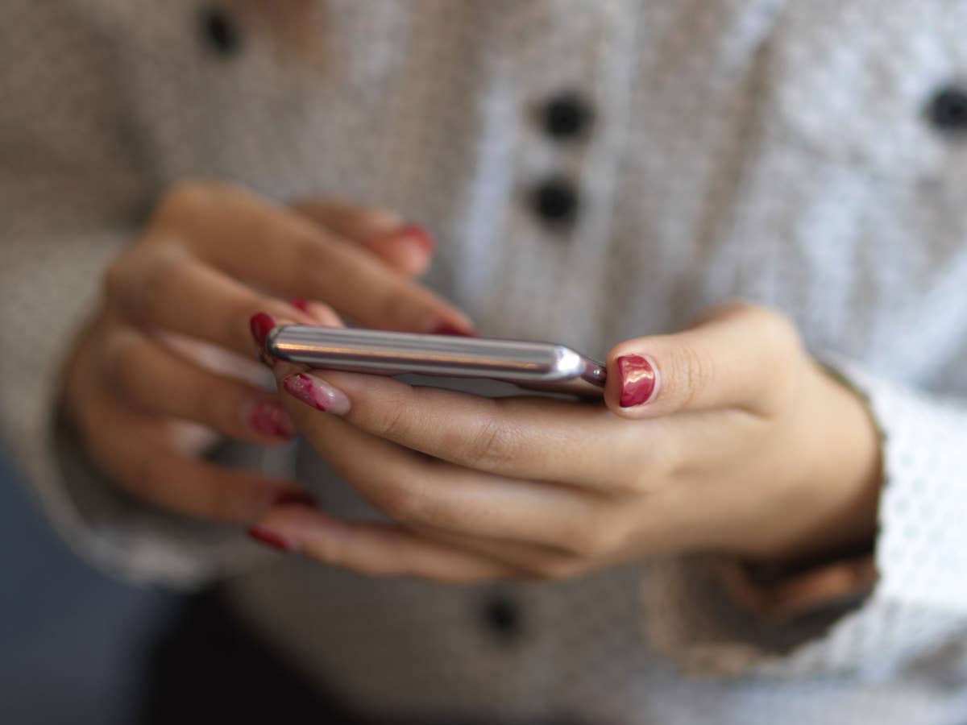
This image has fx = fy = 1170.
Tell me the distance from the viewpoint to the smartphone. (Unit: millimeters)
246 millimetres
